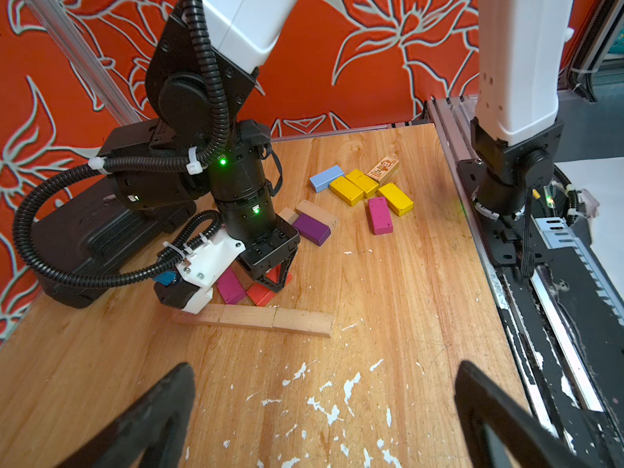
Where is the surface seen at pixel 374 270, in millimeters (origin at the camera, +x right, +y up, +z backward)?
(91, -48, -373)

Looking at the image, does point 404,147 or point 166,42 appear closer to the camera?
point 166,42

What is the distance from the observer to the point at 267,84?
0.602 metres

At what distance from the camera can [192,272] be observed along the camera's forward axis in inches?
10.58

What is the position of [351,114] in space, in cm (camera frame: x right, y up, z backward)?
(9.9, 27.7, -63.9)

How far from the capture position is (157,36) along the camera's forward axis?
0.555m

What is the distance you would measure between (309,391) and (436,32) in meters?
0.626

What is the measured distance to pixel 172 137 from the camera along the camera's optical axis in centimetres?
21.4

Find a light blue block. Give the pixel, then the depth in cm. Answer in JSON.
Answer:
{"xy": [325, 178], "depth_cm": 48.3}

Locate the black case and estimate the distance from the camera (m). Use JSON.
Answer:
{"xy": [99, 239], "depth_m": 0.437}

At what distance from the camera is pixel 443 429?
260 millimetres

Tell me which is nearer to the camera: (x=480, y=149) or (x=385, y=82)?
(x=480, y=149)

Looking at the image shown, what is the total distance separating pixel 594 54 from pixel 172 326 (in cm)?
86.3

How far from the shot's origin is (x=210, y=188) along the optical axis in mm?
257

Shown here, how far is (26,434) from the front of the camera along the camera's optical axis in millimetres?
344

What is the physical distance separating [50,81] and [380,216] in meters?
0.684

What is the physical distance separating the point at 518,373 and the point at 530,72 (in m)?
0.283

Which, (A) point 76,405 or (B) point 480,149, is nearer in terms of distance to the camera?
(B) point 480,149

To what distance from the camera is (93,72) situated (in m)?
0.600

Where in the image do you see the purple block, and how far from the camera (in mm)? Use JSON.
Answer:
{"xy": [312, 229], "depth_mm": 421}

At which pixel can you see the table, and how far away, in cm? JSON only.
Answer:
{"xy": [390, 284], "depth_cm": 35.7}
